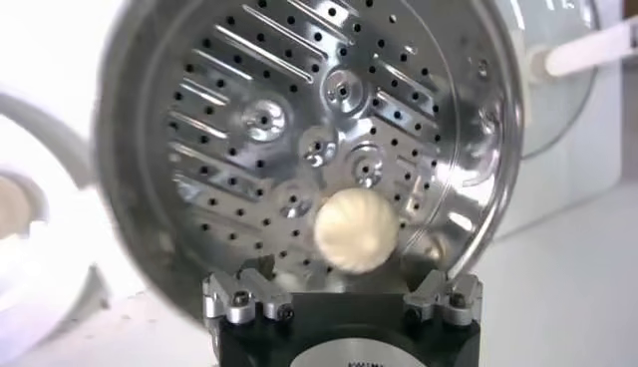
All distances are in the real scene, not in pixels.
[request] How far do you reckon the spot at (464, 157) is from the spot at (192, 175)? Reply in plain English.
[reply] Measured in 3D, the distance from the spot at (464, 157) to the spot at (192, 175) is 0.248 metres.
[request] Which is further into the scene, the spot at (116, 78) or the spot at (367, 232)? Reply in plain English.
[reply] For the spot at (116, 78) versus the spot at (367, 232), the deeper object is the spot at (367, 232).
[request] Estimate how far the spot at (116, 78) lies from the spot at (209, 345) in the physical scene. Reply in plain English.
[reply] As the crow flies, the spot at (209, 345) to the spot at (116, 78) is 0.407 metres.
[request] Estimate the camera's range to the spot at (192, 175). Reply in plain English.
[reply] The camera's distance to the spot at (192, 175) comes out to 0.269 metres.
